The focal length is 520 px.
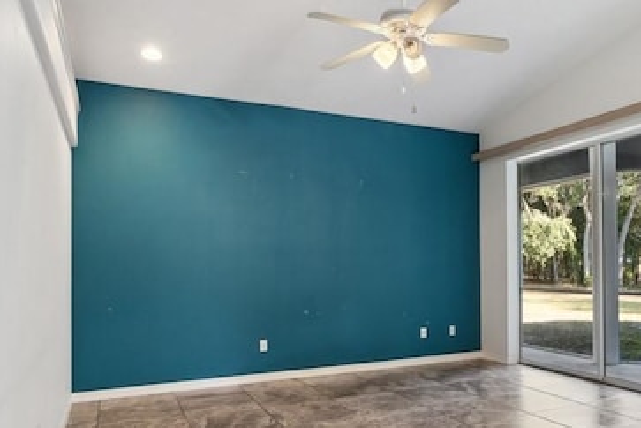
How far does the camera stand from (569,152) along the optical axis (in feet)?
18.9

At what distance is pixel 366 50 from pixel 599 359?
4101 mm

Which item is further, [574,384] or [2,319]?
[574,384]

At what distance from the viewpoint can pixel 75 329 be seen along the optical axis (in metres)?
5.14

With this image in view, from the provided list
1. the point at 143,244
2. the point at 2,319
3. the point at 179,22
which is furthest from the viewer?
the point at 143,244

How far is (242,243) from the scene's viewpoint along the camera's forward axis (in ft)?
18.9

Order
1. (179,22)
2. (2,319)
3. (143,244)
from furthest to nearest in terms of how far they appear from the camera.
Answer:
(143,244), (179,22), (2,319)

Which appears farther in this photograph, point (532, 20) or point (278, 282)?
point (278, 282)

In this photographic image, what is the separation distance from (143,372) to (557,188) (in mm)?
4986

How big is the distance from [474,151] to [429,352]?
2791 millimetres

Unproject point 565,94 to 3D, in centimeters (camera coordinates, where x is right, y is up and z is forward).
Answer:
(266, 128, 549)

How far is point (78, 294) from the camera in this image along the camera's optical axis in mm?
5185

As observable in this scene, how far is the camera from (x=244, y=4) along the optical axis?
4.44m

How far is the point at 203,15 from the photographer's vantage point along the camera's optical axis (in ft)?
14.9

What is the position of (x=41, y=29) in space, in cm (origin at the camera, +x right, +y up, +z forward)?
(-140, 92, 301)

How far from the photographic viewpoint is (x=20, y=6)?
271 cm

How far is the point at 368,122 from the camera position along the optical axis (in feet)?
21.3

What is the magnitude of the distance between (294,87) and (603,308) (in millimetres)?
4038

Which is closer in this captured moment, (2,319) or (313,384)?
(2,319)

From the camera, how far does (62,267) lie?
4.50 metres

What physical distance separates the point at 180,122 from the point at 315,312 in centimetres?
246

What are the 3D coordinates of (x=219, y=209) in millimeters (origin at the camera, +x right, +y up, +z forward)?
(-1028, 15, 5727)

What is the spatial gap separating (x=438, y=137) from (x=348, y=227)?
5.88 feet
